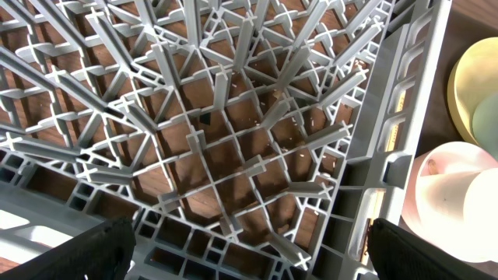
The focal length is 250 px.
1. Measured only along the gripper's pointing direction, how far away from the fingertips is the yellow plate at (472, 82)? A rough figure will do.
26 centimeters
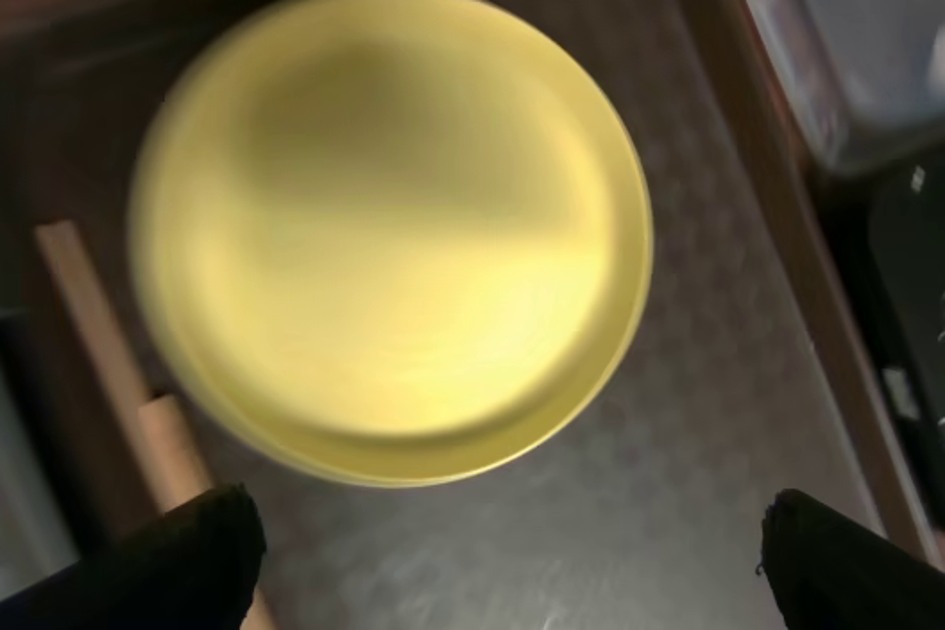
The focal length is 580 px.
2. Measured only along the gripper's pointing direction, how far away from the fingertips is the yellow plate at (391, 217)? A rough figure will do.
15 centimeters
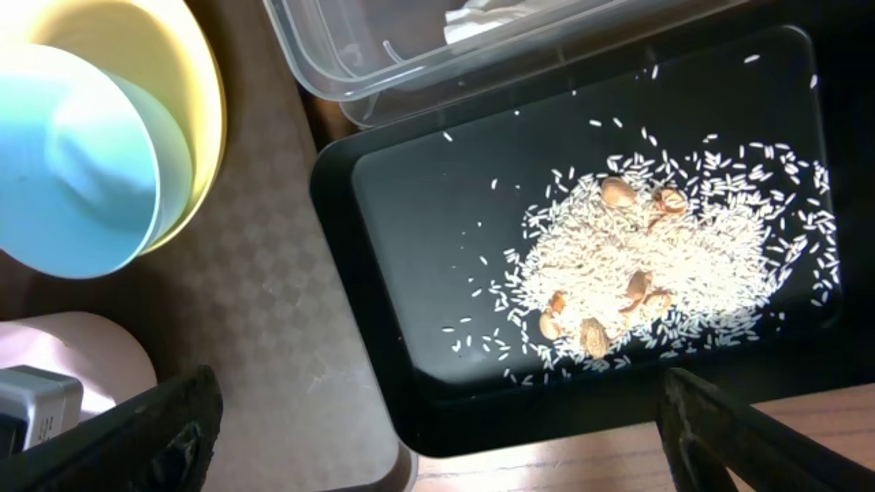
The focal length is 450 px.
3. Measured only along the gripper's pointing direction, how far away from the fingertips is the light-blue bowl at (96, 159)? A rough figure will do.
20 centimeters
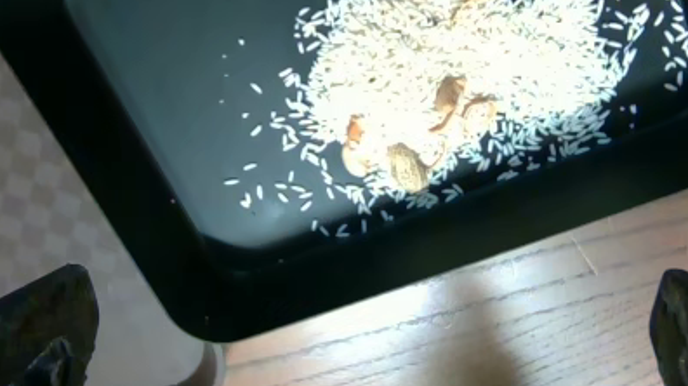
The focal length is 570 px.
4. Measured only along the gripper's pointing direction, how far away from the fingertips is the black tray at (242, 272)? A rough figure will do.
16 centimeters
